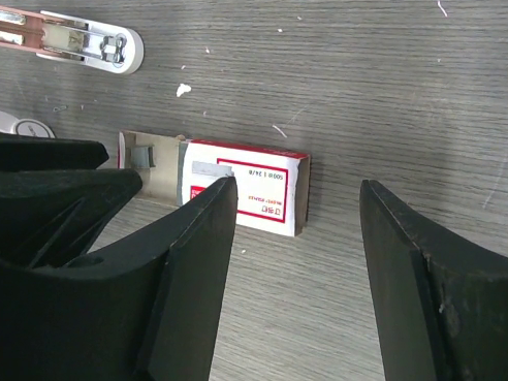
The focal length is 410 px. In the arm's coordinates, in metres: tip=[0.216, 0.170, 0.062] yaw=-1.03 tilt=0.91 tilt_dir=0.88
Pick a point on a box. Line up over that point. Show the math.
Box: pixel (177, 168)
Going straight down, the gripper lands at: (341, 173)
Error right in the picture ≈ -0.100 m
Error up in the picture ≈ -0.002 m
Picture right, in the arm's axes = (cos(yaw), sin(yaw)) = (cos(-1.03), sin(-1.03)) = (0.515, -0.857)
Picture up, in the arm's axes = (-sin(yaw), cos(yaw)) = (0.857, 0.515)
Move = error right × picture right + error up × picture up = -0.100 × (0.515, -0.857) + (-0.002) × (0.857, 0.515) = (-0.053, 0.085) m
Target = tip + move = (0.216, 0.170) + (-0.053, 0.085) = (0.163, 0.255) m
Distance to move = √((-0.053)² + 0.085²) = 0.100 m
Lined up before the move (within 0.02 m)? 0.100 ≥ 0.02, so no
